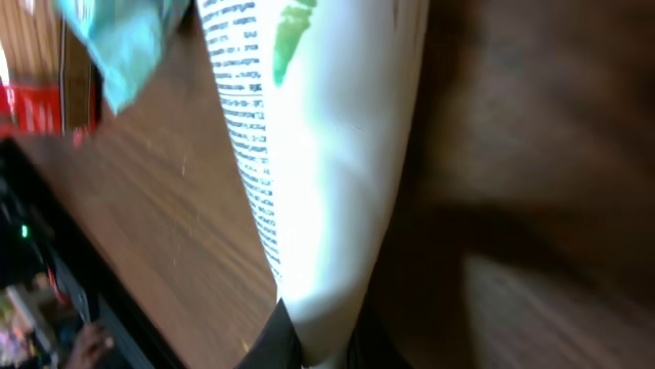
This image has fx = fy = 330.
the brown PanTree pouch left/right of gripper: Left.
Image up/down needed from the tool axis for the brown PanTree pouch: Up.
